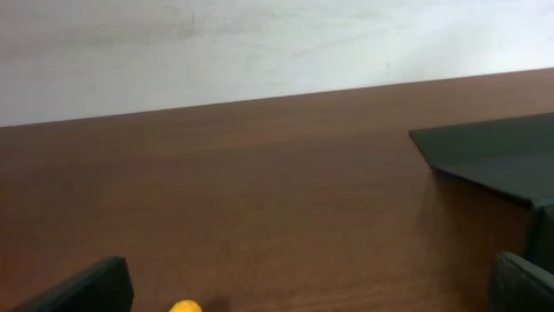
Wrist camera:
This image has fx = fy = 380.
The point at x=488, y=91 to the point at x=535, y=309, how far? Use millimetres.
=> 568 mm
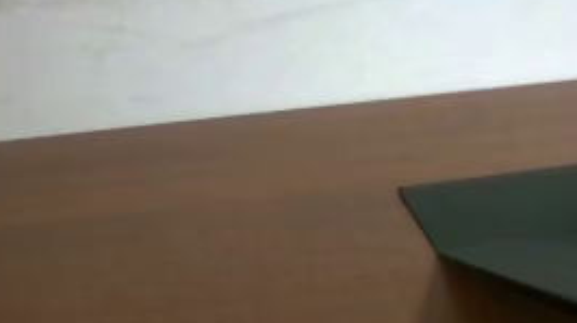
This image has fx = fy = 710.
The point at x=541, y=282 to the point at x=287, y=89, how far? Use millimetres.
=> 339 mm
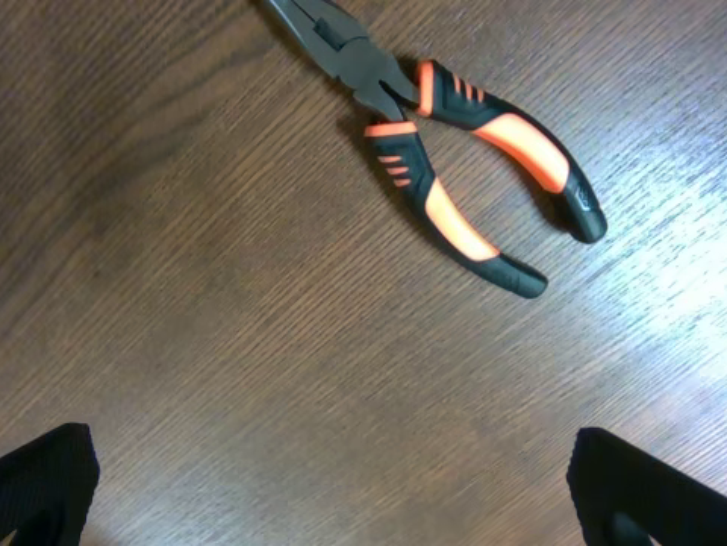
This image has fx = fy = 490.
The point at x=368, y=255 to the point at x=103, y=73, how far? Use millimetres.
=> 120 mm
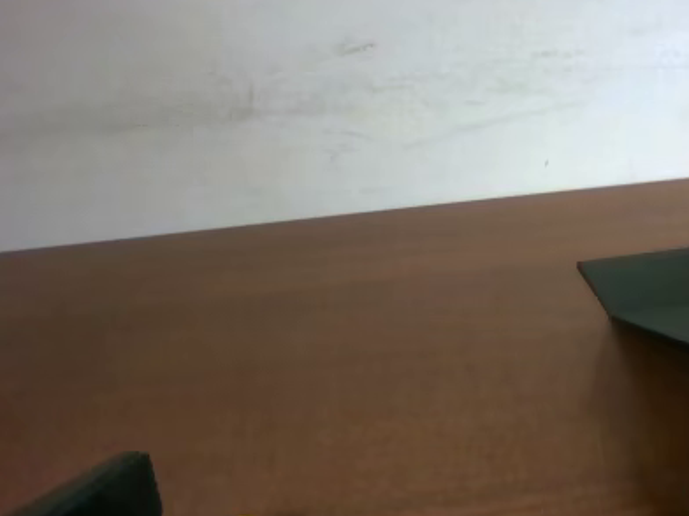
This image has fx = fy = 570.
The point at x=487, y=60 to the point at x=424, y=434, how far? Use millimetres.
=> 392 mm
